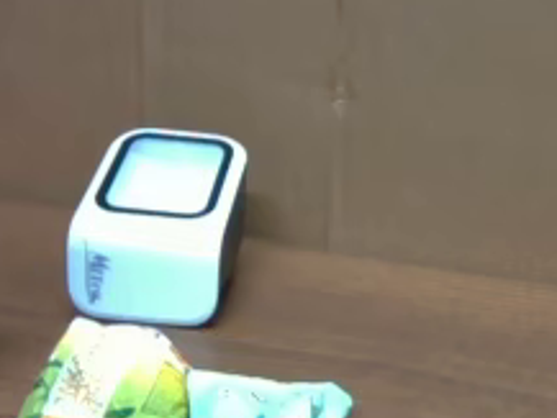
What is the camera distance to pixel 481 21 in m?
0.570

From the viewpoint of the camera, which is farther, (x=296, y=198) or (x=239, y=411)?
(x=296, y=198)

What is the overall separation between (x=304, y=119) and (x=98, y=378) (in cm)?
28.9

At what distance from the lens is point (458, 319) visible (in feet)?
1.814

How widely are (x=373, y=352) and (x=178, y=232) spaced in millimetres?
136

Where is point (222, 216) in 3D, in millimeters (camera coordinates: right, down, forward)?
(-31, 6, 533)

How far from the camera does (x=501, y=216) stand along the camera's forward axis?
0.608 metres

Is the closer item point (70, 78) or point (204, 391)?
point (204, 391)

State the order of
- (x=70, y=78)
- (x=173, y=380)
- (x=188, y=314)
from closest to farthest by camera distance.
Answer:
(x=173, y=380) < (x=188, y=314) < (x=70, y=78)

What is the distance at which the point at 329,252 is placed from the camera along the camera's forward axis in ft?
2.149

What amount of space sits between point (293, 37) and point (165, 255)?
19.6 centimetres

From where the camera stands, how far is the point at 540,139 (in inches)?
22.85

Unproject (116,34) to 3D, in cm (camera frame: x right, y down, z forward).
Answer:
(-11.1, -12.5, 66.7)

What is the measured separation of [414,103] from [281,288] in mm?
163

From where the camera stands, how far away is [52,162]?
0.722 meters

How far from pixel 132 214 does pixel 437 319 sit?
0.203 meters

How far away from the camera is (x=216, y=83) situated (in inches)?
25.68

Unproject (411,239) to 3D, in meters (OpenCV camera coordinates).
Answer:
(0.103, 0.023, 0.639)

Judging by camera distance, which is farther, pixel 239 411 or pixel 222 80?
pixel 222 80

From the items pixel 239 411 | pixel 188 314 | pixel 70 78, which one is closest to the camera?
pixel 239 411

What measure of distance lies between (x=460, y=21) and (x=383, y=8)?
0.178 ft

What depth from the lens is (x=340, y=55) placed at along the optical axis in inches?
24.11

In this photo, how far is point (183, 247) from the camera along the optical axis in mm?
517
